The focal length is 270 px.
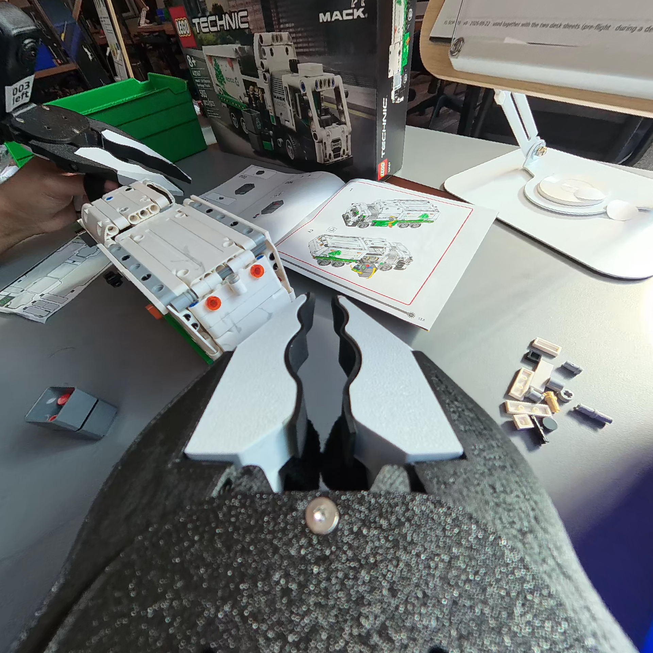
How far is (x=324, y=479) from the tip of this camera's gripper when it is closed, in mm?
108

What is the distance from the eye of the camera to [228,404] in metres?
0.076

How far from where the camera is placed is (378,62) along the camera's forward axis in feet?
0.884

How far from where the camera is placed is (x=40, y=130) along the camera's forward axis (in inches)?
11.05

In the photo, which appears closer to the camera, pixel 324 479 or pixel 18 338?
pixel 324 479

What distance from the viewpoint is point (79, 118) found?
1.027 ft

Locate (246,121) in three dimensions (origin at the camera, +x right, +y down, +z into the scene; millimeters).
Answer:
(-127, -324, 433)

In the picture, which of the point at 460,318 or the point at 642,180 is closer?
the point at 460,318

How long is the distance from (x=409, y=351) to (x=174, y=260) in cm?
14.7

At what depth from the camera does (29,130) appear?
27.5 centimetres

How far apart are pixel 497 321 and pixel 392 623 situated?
22.3 cm

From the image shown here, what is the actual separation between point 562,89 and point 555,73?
0.016 metres

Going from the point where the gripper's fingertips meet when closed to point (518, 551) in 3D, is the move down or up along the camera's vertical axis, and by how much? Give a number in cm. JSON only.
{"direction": "down", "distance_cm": 5.5}

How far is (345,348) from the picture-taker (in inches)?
4.11

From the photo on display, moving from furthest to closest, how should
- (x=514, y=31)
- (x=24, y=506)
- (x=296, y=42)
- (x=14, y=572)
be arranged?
1. (x=296, y=42)
2. (x=514, y=31)
3. (x=24, y=506)
4. (x=14, y=572)

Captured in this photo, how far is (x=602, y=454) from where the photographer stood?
6.07 inches

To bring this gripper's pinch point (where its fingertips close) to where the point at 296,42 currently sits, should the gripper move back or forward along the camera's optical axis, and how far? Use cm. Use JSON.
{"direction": "forward", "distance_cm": 15.2}

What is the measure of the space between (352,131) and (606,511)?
0.398 meters

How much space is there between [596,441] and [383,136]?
350 mm

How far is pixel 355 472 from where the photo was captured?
164 mm

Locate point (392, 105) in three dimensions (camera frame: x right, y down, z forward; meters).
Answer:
(0.075, -0.253, 0.313)

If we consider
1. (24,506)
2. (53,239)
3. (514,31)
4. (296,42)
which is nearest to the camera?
(24,506)

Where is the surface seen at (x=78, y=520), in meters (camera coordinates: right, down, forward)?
(-0.152, 0.119, 0.168)

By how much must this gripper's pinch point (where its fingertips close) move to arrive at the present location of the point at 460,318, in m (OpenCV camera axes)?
(0.110, 0.009, 0.070)

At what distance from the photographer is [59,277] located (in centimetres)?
33.1

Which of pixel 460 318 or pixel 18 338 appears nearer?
pixel 460 318

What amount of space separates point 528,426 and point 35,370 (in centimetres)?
39.1
